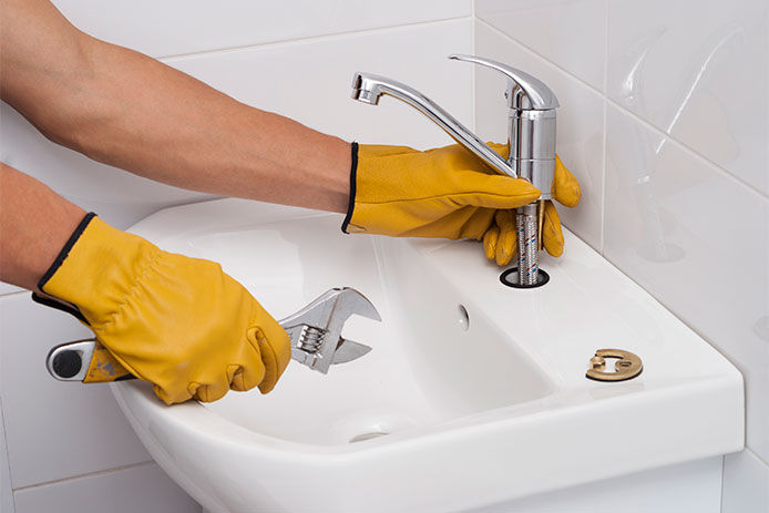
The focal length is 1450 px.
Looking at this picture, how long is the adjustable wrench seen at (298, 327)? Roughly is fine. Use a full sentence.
The longest side of the adjustable wrench seen at (298, 327) is approximately 0.29 meters.

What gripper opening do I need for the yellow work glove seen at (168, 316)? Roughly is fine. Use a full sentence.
Side to side, the width of the yellow work glove seen at (168, 316) is about 0.10 meters.

